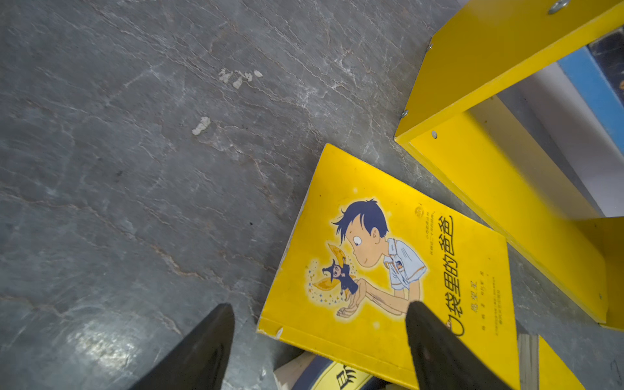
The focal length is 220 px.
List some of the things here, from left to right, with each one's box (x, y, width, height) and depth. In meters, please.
1. yellow book: [258, 145, 261, 244]; 0.183 m
2. yellow shelf: [396, 0, 228, 329]; 0.289 m

